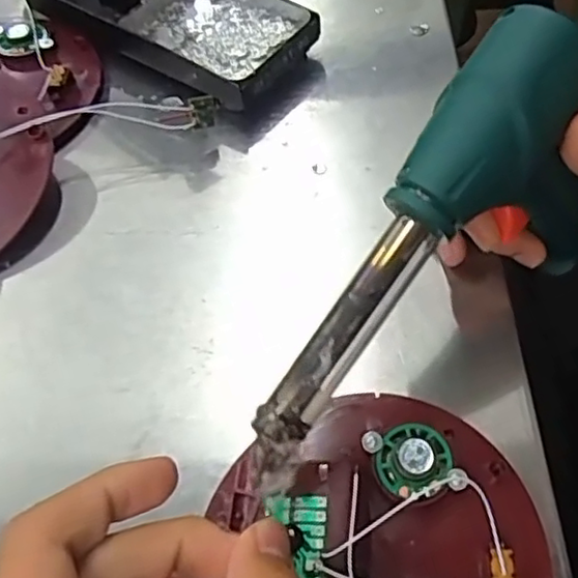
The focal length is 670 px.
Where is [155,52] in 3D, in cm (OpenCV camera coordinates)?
(-7.2, -13.1, 36.9)

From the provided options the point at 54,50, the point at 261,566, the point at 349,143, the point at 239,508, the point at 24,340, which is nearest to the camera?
the point at 261,566

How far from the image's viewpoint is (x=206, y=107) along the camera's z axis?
34.3 centimetres

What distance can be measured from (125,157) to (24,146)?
57mm

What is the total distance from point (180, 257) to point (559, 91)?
18.6cm

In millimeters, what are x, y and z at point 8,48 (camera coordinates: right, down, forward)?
(-157, -137, 389)

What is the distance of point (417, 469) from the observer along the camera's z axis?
24.5 cm

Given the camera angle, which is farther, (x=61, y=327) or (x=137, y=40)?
(x=137, y=40)

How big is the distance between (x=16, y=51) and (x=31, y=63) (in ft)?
0.033

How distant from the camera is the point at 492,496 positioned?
249 millimetres

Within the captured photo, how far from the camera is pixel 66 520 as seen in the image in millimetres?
198

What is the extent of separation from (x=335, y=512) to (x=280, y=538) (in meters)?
0.026

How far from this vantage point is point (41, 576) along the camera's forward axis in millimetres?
184

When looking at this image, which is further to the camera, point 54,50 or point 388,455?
point 54,50

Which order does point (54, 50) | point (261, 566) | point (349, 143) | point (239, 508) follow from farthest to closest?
point (54, 50), point (349, 143), point (239, 508), point (261, 566)

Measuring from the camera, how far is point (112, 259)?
32.7 cm

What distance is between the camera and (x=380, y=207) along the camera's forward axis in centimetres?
32.6

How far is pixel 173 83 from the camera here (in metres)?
0.377

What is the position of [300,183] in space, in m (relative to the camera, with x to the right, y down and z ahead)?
(0.007, -0.054, 0.339)

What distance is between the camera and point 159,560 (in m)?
0.212

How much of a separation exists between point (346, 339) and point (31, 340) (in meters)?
0.162

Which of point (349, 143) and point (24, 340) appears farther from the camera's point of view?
point (349, 143)

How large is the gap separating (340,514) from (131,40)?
278 millimetres
